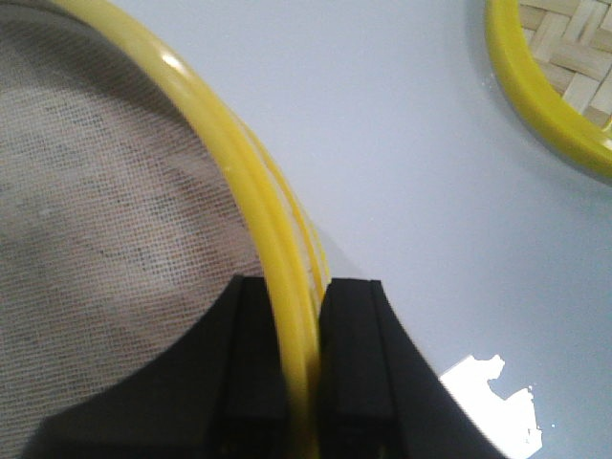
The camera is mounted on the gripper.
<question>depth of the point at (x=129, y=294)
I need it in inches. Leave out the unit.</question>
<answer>6.1</answer>
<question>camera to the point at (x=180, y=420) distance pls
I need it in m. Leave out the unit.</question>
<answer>0.064</answer>
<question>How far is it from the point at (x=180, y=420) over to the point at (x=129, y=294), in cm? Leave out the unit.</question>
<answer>9.9</answer>
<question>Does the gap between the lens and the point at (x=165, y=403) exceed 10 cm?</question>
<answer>no</answer>
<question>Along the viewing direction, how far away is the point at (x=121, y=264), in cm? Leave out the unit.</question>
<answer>15.6</answer>
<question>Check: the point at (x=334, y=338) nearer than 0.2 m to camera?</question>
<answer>yes</answer>
